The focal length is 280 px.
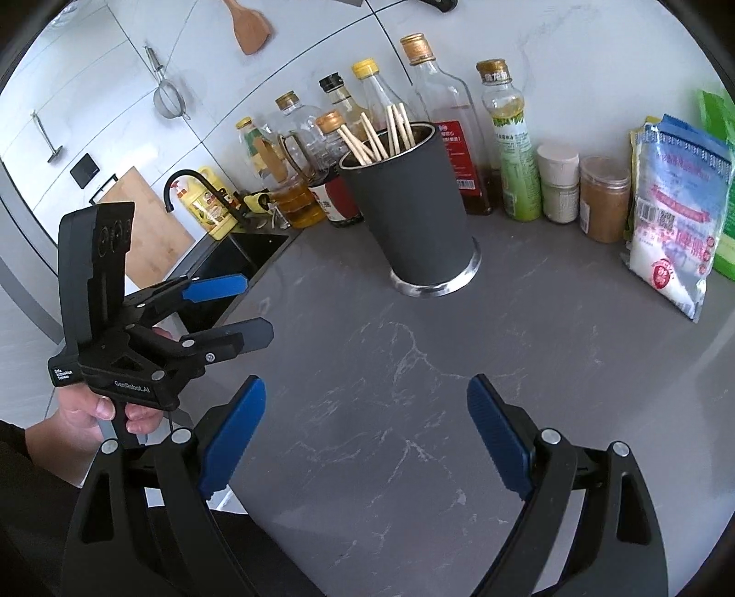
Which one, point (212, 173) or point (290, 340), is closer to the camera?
point (290, 340)

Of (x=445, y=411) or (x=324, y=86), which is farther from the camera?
(x=324, y=86)

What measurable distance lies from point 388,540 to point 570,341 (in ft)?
0.749

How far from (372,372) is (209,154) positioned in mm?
925

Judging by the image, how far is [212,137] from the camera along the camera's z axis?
66.5 centimetres

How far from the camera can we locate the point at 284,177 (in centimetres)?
46.9

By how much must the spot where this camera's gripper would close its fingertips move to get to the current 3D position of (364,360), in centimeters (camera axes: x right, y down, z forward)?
(-0.1, 2.2, 16.3)

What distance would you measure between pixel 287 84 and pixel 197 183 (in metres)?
0.507

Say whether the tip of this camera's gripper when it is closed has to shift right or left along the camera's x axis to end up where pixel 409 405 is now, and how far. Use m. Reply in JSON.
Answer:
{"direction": "right", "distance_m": 0.039}

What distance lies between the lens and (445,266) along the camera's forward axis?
281mm

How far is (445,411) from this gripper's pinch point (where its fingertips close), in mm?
127

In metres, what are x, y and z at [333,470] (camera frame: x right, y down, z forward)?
(-0.028, 0.153, 0.227)

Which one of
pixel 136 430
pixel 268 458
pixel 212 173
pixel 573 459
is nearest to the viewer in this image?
pixel 573 459

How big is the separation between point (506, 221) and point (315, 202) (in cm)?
36.1

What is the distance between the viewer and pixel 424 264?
0.282m

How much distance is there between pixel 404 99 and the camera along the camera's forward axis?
31.6 cm

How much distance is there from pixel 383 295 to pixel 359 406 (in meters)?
0.137

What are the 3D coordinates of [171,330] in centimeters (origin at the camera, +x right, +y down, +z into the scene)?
(-48.6, 6.6, 59.1)

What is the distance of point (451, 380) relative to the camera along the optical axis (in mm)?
237

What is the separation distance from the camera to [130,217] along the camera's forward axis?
149mm

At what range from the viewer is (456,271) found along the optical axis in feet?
0.953

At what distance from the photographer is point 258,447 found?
0.911 ft

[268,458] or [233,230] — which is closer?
[268,458]

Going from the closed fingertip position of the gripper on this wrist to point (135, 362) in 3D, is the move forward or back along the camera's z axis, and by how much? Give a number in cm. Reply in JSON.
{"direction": "back", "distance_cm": 2.8}

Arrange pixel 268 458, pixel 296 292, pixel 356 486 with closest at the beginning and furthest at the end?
pixel 356 486 < pixel 268 458 < pixel 296 292

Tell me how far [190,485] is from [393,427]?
0.672ft

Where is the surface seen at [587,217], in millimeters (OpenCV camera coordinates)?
(252, -98, 233)
